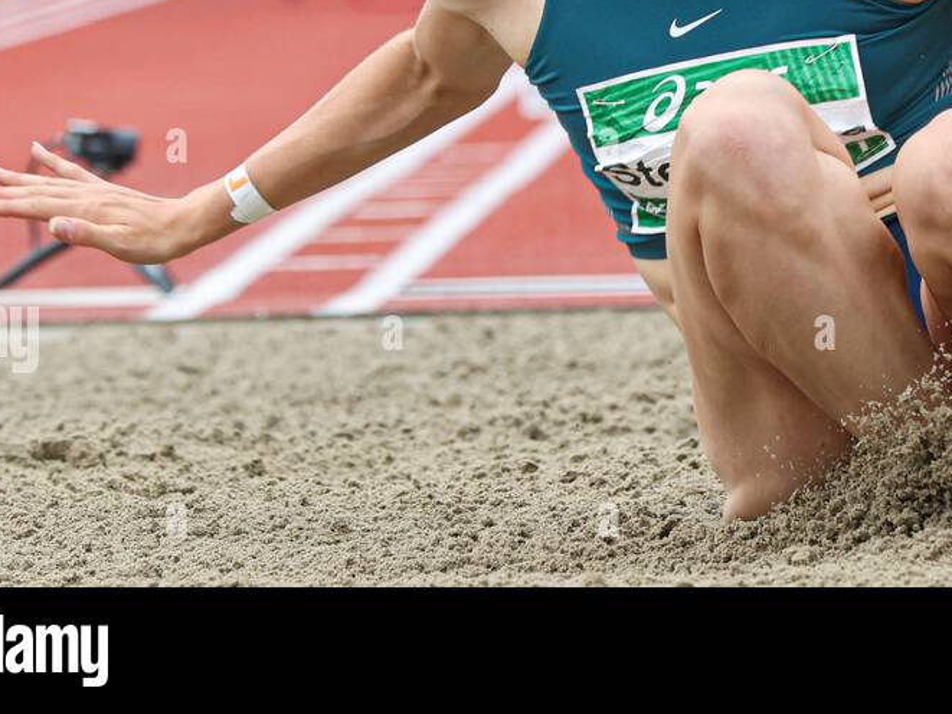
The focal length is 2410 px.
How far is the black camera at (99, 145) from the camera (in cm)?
486.7
